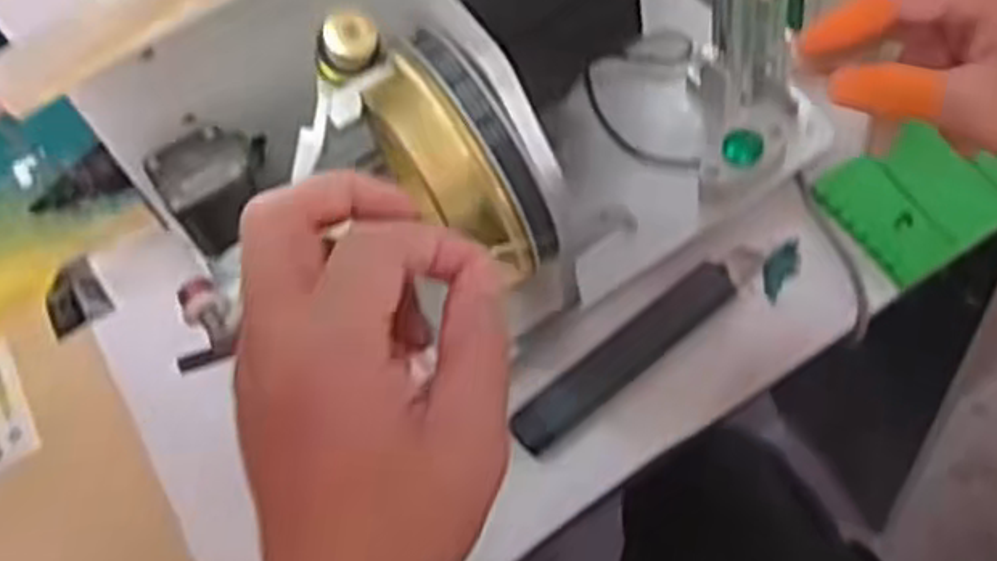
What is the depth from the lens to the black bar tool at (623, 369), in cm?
59.3
